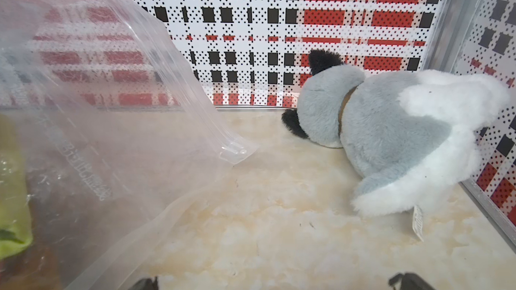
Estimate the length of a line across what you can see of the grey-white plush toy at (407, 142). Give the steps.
Actual span ≈ 23.1 cm
Edges: (286, 125), (478, 153)
Apparent span = √((478 − 286)² + (153 − 125)²) = 194 px
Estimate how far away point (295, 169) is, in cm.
32.9
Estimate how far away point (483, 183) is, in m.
0.362
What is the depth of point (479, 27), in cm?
35.5
